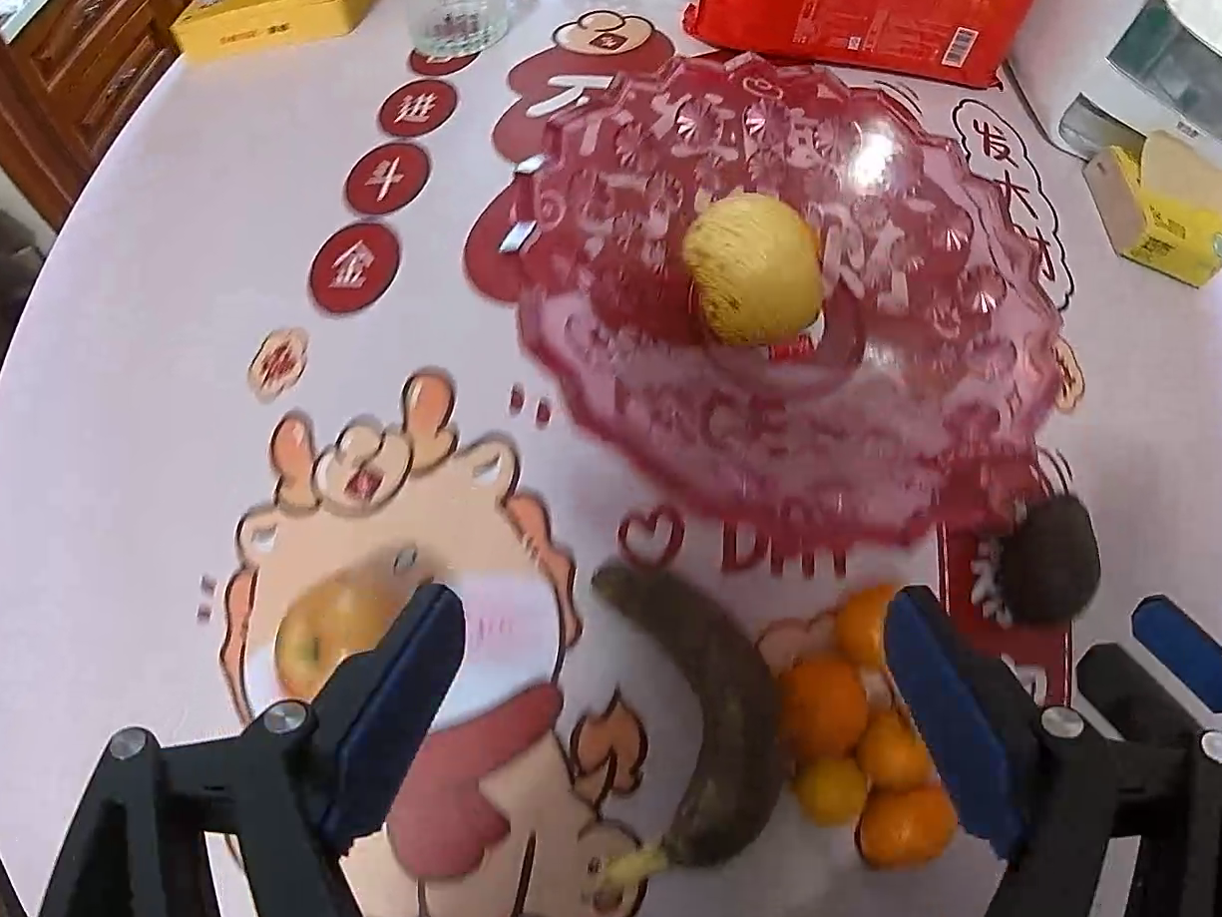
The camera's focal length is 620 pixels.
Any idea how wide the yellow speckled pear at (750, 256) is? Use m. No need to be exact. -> 0.06
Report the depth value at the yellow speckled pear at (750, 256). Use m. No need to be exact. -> 0.25
